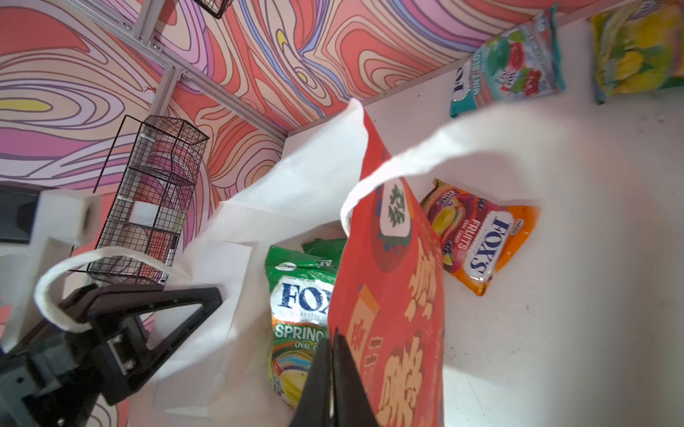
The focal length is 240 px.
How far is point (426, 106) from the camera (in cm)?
50.5
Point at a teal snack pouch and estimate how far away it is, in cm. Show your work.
Pixel: (511, 70)
Edges: (496, 35), (512, 101)
Size in pixels = √((512 - 496)² + (101 - 35)²) = 68 px
True size ≈ 10.3 cm
Depth = focal length × true size / size in pixels = 240 × 10.3 / 68 = 36.4 cm
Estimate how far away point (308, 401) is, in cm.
6.3
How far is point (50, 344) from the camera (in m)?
0.13
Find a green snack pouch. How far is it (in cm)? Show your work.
Pixel: (300, 274)
Edges: (283, 399), (302, 253)
Size in pixels = √((302 - 283)² + (399 - 253)²) = 147 px
True size ≈ 13.0 cm
Depth = focal length × true size / size in pixels = 240 × 13.0 / 147 = 21.2 cm
